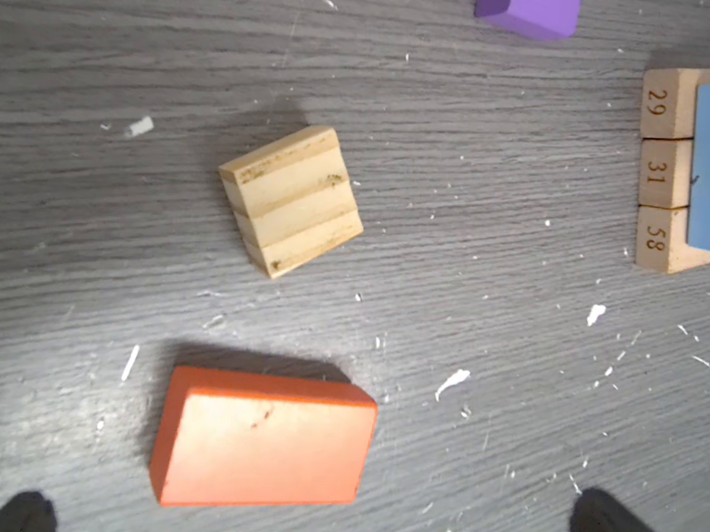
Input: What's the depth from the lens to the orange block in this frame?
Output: Its depth is about 5.9 inches.
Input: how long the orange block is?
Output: I'd guess 2.5 inches.
